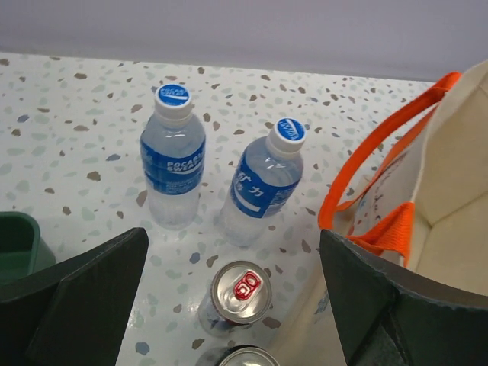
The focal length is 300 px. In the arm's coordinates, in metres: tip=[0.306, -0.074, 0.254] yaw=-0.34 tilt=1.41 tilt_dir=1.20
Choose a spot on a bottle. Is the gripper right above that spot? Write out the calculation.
Bottle: pixel (173, 133)
Spot straight below the gripper: (210, 288)
Offset right in the image ≈ -0.044 m
Offset up in the image ≈ 0.118 m
Image right, in the arm's axes = (cos(yaw), sin(yaw)) = (cos(-0.34), sin(-0.34)) = (0.943, -0.333)
Image up, in the arm's axes = (-sin(yaw), cos(yaw)) = (0.333, 0.943)
Move = offset right · image right + offset up · image up = -0.044 · (0.943, -0.333) + 0.118 · (0.333, 0.943) = (-0.002, 0.126) m
Goal = tip + move = (0.306, -0.074) + (-0.002, 0.126) = (0.304, 0.052) m
Length of the move = √((-0.002)² + 0.126²) = 0.126 m
Lined up (within 0.02 m)? 0.126 ≥ 0.02, so no
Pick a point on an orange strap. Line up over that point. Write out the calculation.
Orange strap: pixel (435, 94)
Spot straight below the gripper: (210, 288)
Offset right in the image ≈ 0.188 m
Offset up in the image ≈ 0.158 m
Image right, in the arm's axes = (cos(yaw), sin(yaw)) = (cos(-0.34), sin(-0.34)) = (0.943, -0.333)
Image up, in the arm's axes = (-sin(yaw), cos(yaw)) = (0.333, 0.943)
Move = offset right · image right + offset up · image up = 0.188 · (0.943, -0.333) + 0.158 · (0.333, 0.943) = (0.230, 0.086) m
Goal = tip + move = (0.306, -0.074) + (0.230, 0.086) = (0.536, 0.012) m
Length of the move = √(0.230² + 0.086²) = 0.246 m
Lined up before moving (within 0.02 m)? 0.246 ≥ 0.02, so no
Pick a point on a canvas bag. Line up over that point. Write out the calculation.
Canvas bag: pixel (422, 206)
Spot straight below the gripper: (210, 288)
Offset right in the image ≈ 0.331 m
Offset up in the image ≈ 0.159 m
Image right, in the arm's axes = (cos(yaw), sin(yaw)) = (cos(-0.34), sin(-0.34)) = (0.943, -0.333)
Image up, in the arm's axes = (-sin(yaw), cos(yaw)) = (0.333, 0.943)
Move = offset right · image right + offset up · image up = 0.331 · (0.943, -0.333) + 0.159 · (0.333, 0.943) = (0.365, 0.040) m
Goal = tip + move = (0.306, -0.074) + (0.365, 0.040) = (0.671, -0.034) m
Length of the move = √(0.365² + 0.040²) = 0.367 m
Lined up before moving (within 0.02 m)? 0.367 ≥ 0.02, so no
